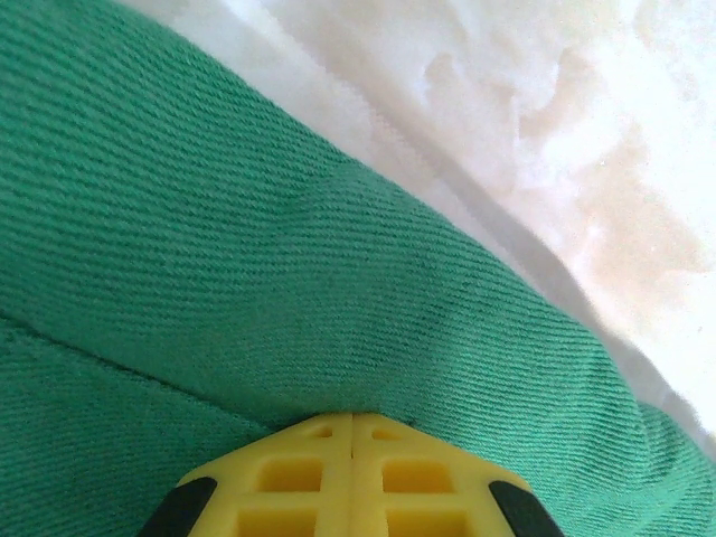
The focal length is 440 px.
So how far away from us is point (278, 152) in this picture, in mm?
72
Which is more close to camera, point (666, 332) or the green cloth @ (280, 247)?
green cloth @ (280, 247)
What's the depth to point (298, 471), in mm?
72
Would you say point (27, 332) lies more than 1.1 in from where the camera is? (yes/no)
yes
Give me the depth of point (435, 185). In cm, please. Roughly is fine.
9
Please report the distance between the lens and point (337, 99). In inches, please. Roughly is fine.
3
